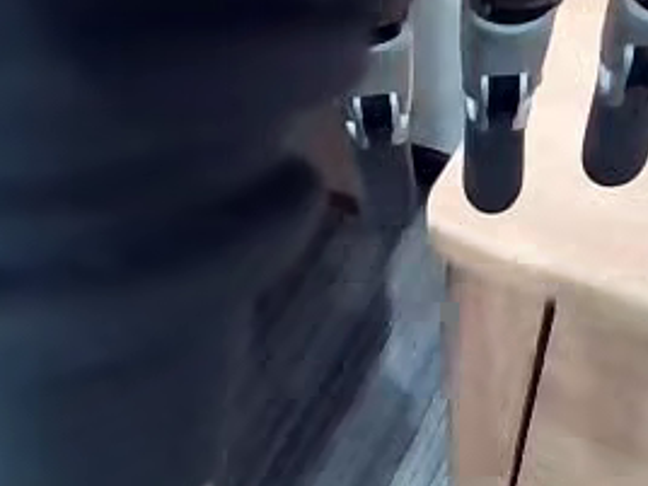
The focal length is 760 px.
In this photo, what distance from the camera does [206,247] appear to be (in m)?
0.069

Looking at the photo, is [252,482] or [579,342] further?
[252,482]

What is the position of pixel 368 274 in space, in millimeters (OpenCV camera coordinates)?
(47, 33, 787)

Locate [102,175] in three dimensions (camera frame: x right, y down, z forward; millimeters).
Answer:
(-17, -5, 61)

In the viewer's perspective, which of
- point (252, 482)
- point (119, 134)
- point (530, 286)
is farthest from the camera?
point (252, 482)

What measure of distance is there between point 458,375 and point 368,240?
42.7 cm

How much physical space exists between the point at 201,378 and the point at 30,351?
0.020 meters

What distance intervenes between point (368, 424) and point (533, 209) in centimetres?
42.6

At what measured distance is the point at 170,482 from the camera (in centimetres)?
8.4

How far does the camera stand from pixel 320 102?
0.241 ft

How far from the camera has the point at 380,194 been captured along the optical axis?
0.570ft

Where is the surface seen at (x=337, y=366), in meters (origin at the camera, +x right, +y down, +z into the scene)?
(0.013, 0.121, 0.733)

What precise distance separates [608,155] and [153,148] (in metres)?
0.134

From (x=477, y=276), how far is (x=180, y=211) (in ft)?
0.890

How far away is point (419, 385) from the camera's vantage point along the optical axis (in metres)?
0.714

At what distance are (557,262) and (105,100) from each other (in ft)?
0.869

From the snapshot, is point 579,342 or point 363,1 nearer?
point 363,1

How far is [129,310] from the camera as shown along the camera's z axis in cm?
6.7

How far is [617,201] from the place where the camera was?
0.309 meters

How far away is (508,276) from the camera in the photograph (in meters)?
0.312

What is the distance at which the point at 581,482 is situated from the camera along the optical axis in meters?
0.413

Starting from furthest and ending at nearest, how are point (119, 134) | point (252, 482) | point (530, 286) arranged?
1. point (252, 482)
2. point (530, 286)
3. point (119, 134)

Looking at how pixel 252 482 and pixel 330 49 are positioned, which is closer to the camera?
pixel 330 49
